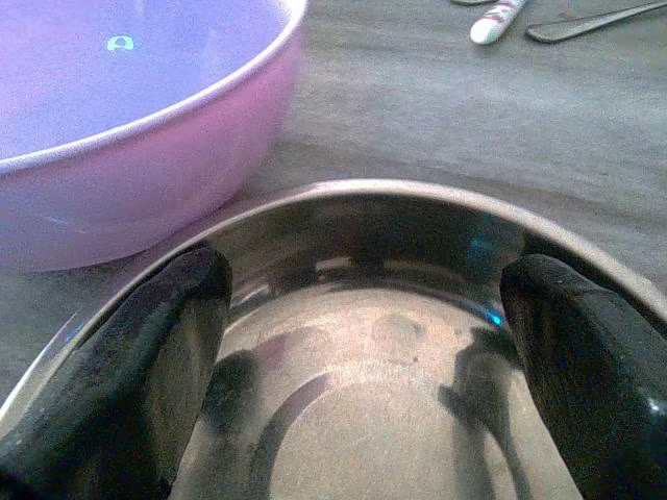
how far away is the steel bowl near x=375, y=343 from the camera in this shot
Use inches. Estimated at 4.3 inches.
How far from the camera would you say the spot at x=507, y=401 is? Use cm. I'd say 9.7 centimeters.
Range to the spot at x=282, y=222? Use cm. Estimated at 11.2 centimeters.
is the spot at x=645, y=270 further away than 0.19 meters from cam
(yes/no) no
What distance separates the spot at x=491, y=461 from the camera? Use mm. I'd estimate 91 millimeters.
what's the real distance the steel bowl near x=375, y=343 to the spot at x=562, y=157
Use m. 0.107 meters or so.
